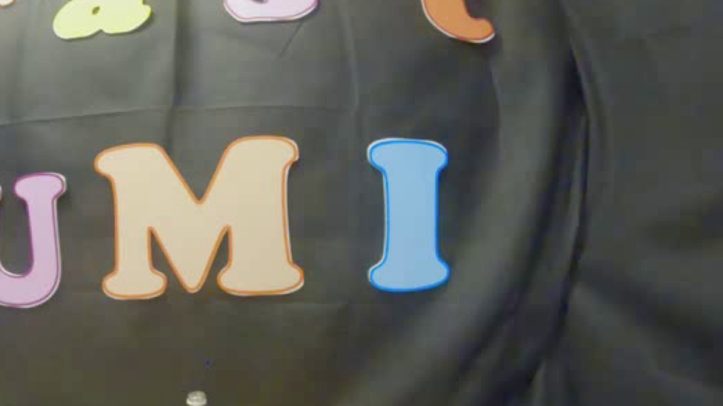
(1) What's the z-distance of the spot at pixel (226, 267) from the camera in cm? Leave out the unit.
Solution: 76.2
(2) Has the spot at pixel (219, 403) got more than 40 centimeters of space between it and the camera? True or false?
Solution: True
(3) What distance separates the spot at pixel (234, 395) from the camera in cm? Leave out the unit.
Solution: 73.6
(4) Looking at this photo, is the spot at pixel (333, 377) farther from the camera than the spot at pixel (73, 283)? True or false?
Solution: True
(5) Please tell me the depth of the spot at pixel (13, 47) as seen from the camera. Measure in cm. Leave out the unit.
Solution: 73.2
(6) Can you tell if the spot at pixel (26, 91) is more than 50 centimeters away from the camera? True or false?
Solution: True
